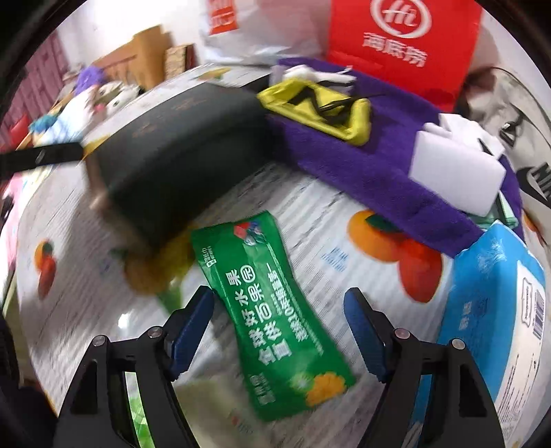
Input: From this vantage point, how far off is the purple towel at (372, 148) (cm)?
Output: 17.5 centimeters
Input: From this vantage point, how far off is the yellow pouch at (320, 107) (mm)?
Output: 175 millimeters
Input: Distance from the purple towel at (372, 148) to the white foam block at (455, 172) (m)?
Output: 0.084 meters
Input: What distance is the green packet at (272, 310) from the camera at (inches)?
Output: 4.4 inches
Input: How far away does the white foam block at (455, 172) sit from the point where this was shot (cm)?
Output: 11.2 centimeters
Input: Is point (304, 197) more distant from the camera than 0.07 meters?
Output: Yes
